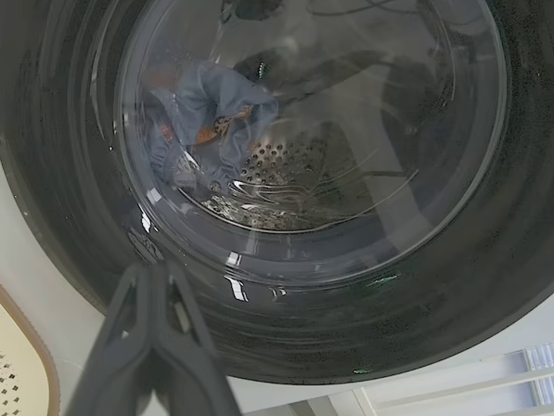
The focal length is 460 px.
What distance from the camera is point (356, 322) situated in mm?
399

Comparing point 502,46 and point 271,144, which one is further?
point 271,144

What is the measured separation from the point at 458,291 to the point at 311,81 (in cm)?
20.0

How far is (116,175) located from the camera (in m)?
0.349

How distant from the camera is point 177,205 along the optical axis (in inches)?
16.21

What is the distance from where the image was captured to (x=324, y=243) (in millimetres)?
427

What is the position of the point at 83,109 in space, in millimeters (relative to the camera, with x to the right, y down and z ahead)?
(-139, -72, 307)

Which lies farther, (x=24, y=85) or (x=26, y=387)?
(x=26, y=387)

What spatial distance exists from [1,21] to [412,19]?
0.917ft

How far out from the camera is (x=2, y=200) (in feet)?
1.187

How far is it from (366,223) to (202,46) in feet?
0.675

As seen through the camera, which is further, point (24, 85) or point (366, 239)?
point (366, 239)

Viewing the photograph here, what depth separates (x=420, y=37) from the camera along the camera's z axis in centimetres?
34.1

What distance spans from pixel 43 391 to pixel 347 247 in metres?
0.316

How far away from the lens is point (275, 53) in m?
0.381

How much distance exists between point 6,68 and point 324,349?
33.6cm

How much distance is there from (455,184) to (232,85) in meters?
0.194

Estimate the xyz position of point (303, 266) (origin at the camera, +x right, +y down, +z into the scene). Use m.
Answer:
(0.022, 0.052, 0.420)

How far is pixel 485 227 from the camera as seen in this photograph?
0.369m

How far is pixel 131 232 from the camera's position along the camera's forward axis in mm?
360

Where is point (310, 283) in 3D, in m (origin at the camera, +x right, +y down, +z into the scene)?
(0.027, 0.066, 0.412)
